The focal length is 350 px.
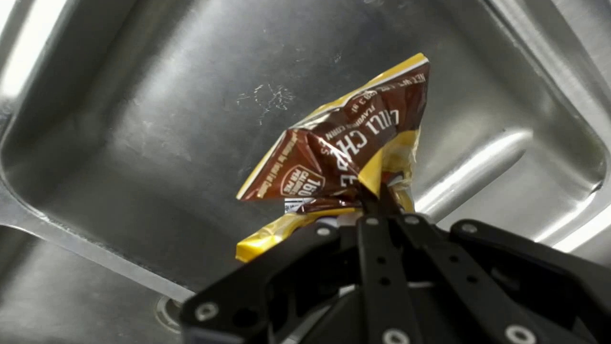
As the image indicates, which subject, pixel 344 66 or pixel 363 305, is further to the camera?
pixel 344 66

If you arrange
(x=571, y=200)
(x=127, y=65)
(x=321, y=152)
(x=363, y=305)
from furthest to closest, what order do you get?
(x=571, y=200)
(x=127, y=65)
(x=321, y=152)
(x=363, y=305)

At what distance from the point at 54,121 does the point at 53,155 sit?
0.033 m

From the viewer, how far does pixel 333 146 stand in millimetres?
144

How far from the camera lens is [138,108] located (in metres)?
0.382

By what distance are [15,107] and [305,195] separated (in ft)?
0.772

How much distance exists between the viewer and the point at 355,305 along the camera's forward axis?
0.294 ft

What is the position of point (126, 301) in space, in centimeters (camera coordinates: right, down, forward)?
(-28.5, 20.3, 55.3)

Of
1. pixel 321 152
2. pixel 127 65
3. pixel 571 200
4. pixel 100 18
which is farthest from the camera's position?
pixel 571 200

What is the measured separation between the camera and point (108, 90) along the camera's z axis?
0.357 metres

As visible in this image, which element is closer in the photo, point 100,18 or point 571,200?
point 100,18

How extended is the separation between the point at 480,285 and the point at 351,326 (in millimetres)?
34

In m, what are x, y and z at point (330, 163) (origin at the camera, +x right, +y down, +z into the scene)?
(0.010, -0.004, 0.148)

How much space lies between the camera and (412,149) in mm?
161

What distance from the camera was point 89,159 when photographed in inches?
14.63

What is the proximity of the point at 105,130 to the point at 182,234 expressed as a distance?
14.0cm

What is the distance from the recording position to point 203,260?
388 mm

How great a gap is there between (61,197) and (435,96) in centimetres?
39.0

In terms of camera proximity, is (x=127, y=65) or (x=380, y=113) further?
(x=127, y=65)

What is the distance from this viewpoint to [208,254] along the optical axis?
1.313 feet

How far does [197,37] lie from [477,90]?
295mm

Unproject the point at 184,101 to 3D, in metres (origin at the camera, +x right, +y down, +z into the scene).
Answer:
(-0.134, -0.078, 0.384)

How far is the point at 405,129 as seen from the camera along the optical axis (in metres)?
0.155
